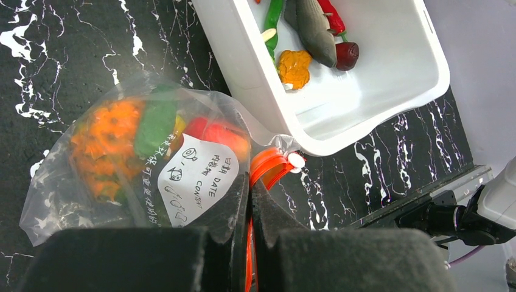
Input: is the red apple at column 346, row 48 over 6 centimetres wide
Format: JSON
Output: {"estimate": false}
